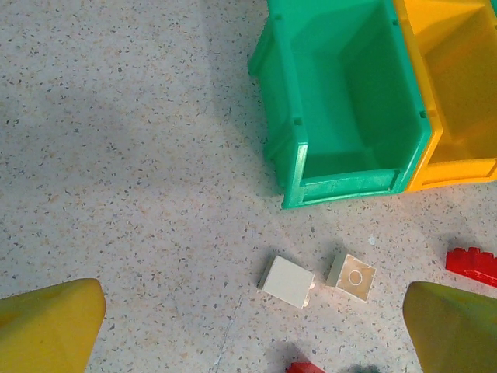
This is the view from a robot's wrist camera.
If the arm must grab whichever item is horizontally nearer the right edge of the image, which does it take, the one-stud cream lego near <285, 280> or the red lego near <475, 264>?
The red lego
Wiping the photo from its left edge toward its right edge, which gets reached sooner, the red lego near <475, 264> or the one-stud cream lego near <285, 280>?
The one-stud cream lego
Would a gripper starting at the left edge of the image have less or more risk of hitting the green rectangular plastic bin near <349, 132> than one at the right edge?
Less
